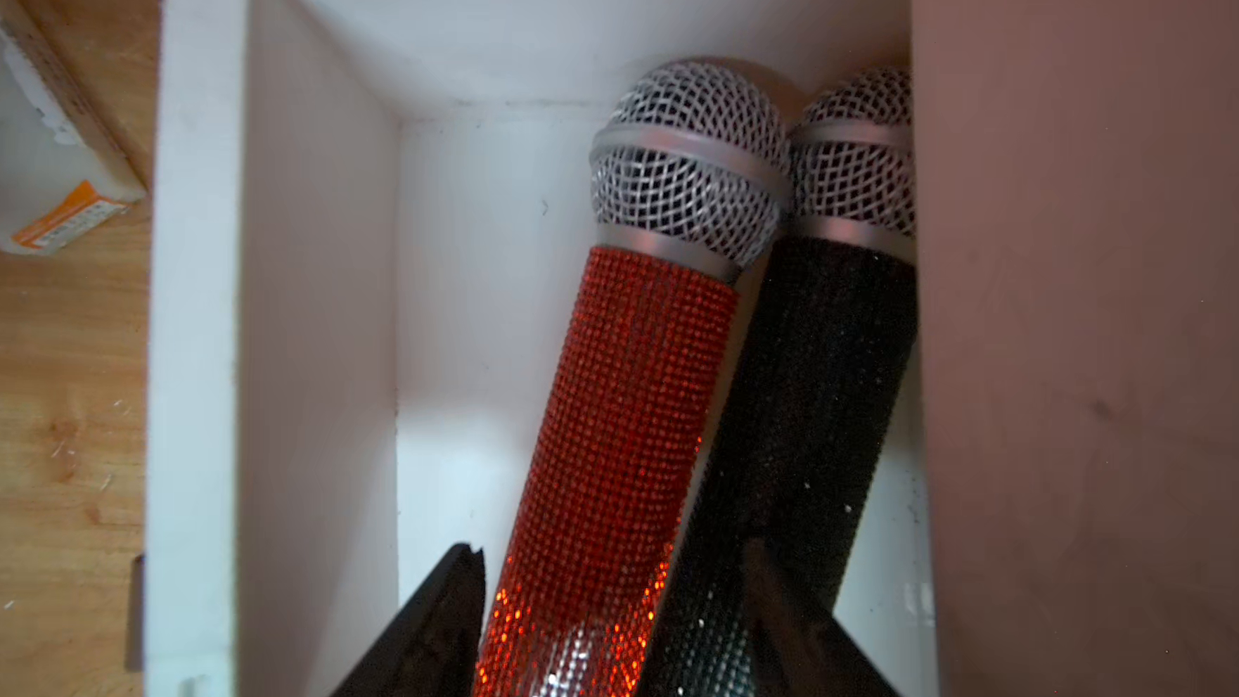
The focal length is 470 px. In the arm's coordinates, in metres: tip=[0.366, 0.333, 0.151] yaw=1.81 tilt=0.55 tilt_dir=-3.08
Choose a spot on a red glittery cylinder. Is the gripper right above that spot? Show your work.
Red glittery cylinder: pixel (570, 695)
Spot straight below the gripper: (617, 567)
Gap right in the image ~ -0.010 m
Gap up in the image ~ -0.022 m
Image right, in the arm's axes = (cos(yaw), sin(yaw)) = (cos(1.81), sin(1.81)) = (-0.237, 0.972)
Image up, in the arm's axes = (-sin(yaw), cos(yaw)) = (-0.972, -0.237)
Move = gap right * image right + gap up * image up = -0.010 * (-0.237, 0.972) + (-0.022) * (-0.972, -0.237) = (0.024, -0.005) m
New position = tip + move = (0.366, 0.333) + (0.024, -0.005) = (0.390, 0.328) m
Length of the move = sqrt(0.024**2 + (-0.005)**2) = 0.025 m
Lined up (within 0.02 m)? 0.025 >= 0.02, so no
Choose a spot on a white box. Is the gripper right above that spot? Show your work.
White box: pixel (396, 74)
Spot straight below the gripper: (617, 567)
Gap right in the image ~ -0.056 m
Gap up in the image ~ 0.105 m
Image right, in the arm's axes = (cos(yaw), sin(yaw)) = (cos(1.81), sin(1.81)) = (-0.237, 0.972)
Image up, in the arm's axes = (-sin(yaw), cos(yaw)) = (-0.972, -0.237)
Move = gap right * image right + gap up * image up = -0.056 * (-0.237, 0.972) + 0.105 * (-0.972, -0.237) = (-0.089, -0.079) m
New position = tip + move = (0.366, 0.333) + (-0.089, -0.079) = (0.277, 0.254) m
Length of the move = sqrt((-0.089)**2 + (-0.079)**2) = 0.119 m
Lined up (within 0.02 m)? 0.119 >= 0.02, so no
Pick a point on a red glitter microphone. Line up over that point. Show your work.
Red glitter microphone: pixel (692, 188)
Spot straight below the gripper: (617, 567)
Gap right in the image ~ 0.014 m
Gap up in the image ~ 0.072 m
Image right, in the arm's axes = (cos(yaw), sin(yaw)) = (cos(1.81), sin(1.81)) = (-0.237, 0.972)
Image up, in the arm's axes = (-sin(yaw), cos(yaw)) = (-0.972, -0.237)
Move = gap right * image right + gap up * image up = 0.014 * (-0.237, 0.972) + 0.072 * (-0.972, -0.237) = (-0.073, -0.003) m
New position = tip + move = (0.366, 0.333) + (-0.073, -0.003) = (0.293, 0.330) m
Length of the move = sqrt((-0.073)**2 + (-0.003)**2) = 0.073 m
Lined up already (within 0.02 m)? 0.073 >= 0.02, so no
